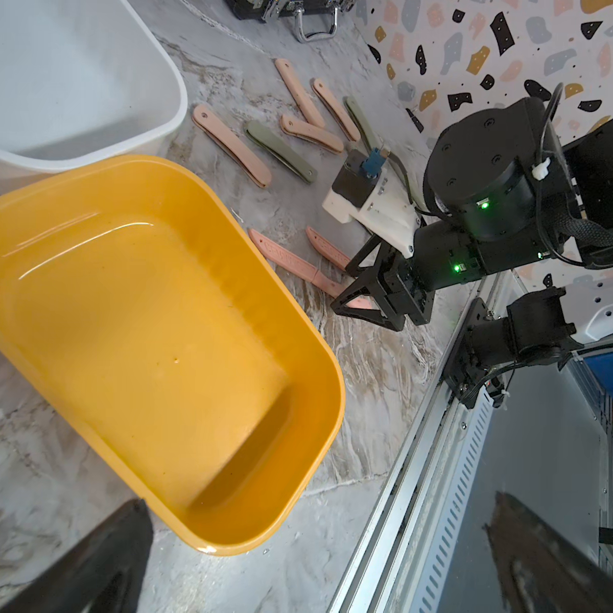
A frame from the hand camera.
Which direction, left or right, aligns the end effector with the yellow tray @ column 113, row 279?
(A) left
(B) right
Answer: A
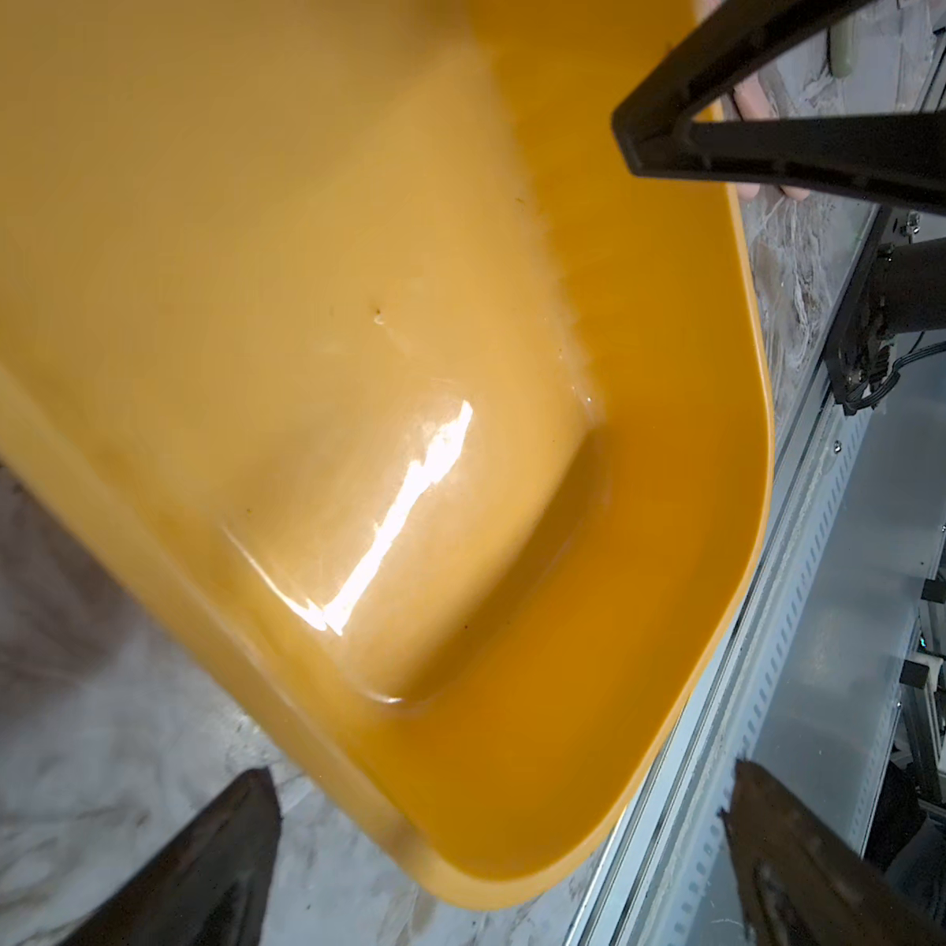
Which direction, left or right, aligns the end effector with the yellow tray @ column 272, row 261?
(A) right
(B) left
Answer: B
